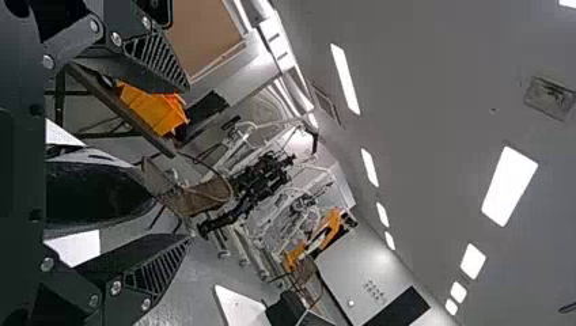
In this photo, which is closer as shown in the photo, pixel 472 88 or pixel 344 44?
pixel 472 88

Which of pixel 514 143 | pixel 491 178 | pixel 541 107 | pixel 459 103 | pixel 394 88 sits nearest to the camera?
pixel 541 107

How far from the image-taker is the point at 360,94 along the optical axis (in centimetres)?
429.3

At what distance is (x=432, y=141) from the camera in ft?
11.12

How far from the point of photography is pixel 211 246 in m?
3.38

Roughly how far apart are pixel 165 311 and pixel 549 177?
2.97 m

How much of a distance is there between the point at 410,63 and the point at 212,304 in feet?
9.41

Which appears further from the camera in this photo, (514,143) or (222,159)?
(222,159)

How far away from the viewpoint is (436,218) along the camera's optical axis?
469.3 cm

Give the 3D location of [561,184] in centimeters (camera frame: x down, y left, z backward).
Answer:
(16.8, -201.8, -219.6)

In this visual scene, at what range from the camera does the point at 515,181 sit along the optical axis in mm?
2456

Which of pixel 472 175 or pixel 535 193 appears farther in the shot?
pixel 472 175

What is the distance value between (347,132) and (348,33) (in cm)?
264.4

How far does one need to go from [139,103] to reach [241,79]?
4567 mm

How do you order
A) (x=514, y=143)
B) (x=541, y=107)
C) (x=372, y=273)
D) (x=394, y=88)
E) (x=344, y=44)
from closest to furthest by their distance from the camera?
(x=541, y=107)
(x=514, y=143)
(x=394, y=88)
(x=344, y=44)
(x=372, y=273)

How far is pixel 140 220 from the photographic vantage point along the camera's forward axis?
2.45 m

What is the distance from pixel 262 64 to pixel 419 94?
352.5cm

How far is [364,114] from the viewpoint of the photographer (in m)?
4.63

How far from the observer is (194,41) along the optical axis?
3.46 metres

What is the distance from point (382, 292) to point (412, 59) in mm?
6707

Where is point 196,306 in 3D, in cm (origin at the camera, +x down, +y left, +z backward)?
(113.1, 75.2, -229.1)

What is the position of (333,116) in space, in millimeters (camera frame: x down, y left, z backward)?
(-892, -800, -5787)

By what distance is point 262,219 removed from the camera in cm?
543.9
